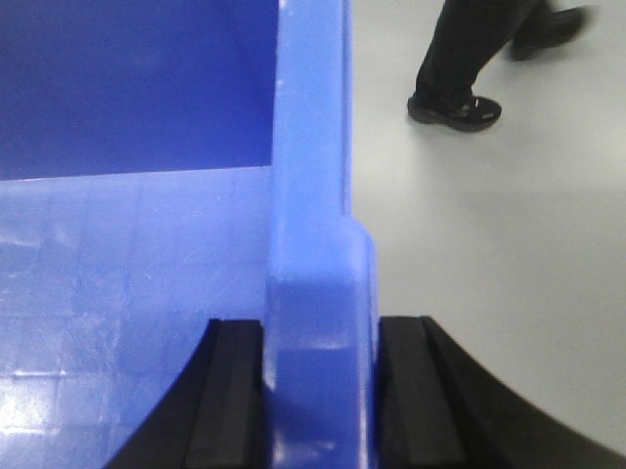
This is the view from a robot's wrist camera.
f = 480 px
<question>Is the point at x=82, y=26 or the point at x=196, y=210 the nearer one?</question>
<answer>The point at x=82, y=26</answer>
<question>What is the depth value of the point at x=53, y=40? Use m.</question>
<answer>0.210 metres</answer>
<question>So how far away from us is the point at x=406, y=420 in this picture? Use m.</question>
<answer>0.080 metres</answer>
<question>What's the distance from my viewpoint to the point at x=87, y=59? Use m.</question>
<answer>0.219 metres</answer>
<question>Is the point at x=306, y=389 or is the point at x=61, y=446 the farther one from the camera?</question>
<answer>The point at x=61, y=446</answer>
